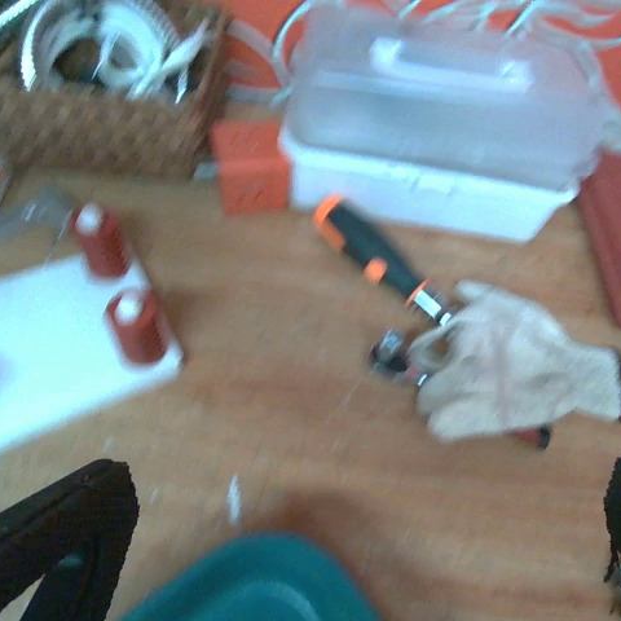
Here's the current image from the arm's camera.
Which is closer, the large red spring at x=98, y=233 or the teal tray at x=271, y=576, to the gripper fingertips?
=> the teal tray
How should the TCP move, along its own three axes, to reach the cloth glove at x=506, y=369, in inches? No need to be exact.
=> 4 inches right, 6 inches down, 10 inches forward
